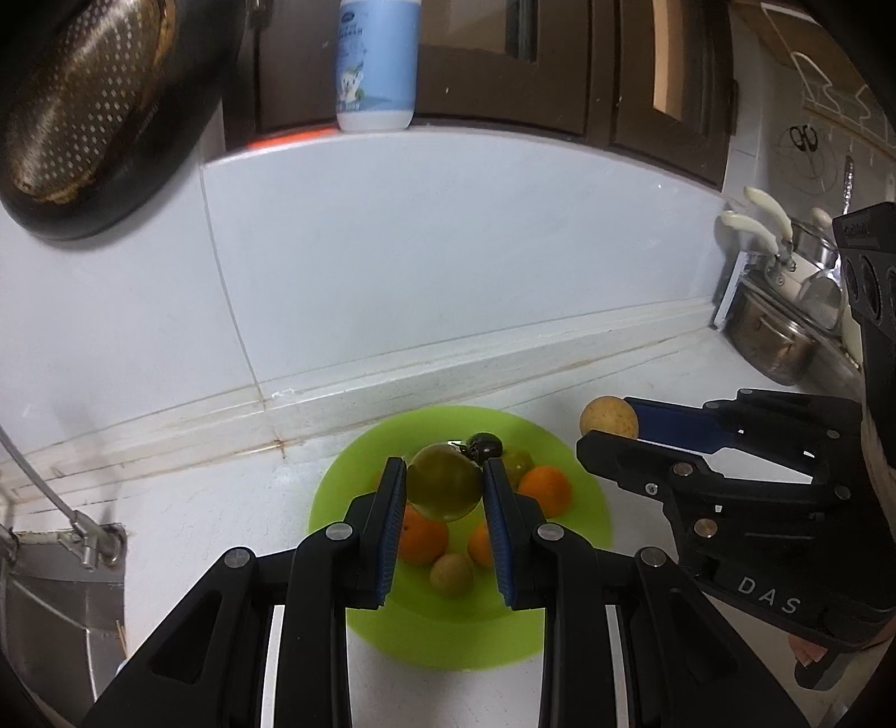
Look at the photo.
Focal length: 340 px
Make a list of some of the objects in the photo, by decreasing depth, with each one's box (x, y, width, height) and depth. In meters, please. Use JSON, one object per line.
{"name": "dark round fruit", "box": [466, 432, 37, 34], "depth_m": 0.270}
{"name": "orange fruit", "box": [517, 465, 55, 54], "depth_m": 0.226}
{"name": "orange fruit", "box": [467, 521, 26, 47], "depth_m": 0.203}
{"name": "orange fruit", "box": [398, 504, 51, 62], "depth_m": 0.201}
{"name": "green plate", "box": [310, 406, 302, 263], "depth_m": 0.174}

